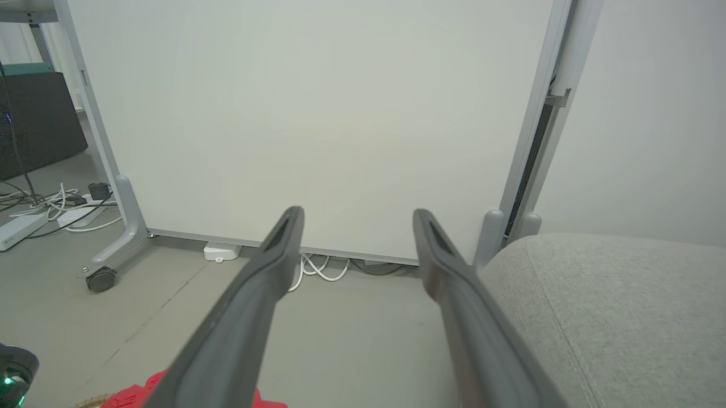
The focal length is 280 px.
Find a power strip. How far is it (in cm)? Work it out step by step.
Position in the image: (220, 250)
Opposite edges: (203, 251), (238, 255)
Size in the image = √((238 - 203)² + (255 - 251)²) = 35 px
Physical size ≈ 10.1 cm
Distance from the camera = focal length × physical size / size in the image = 280 × 10.1 / 35 = 80.8 cm
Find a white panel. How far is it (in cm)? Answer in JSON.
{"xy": [317, 113], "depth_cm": 59.0}
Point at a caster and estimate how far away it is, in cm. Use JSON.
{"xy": [101, 279], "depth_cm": 69.1}
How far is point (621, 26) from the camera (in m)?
0.437
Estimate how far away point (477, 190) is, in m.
0.616
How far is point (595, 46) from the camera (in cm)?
45.8
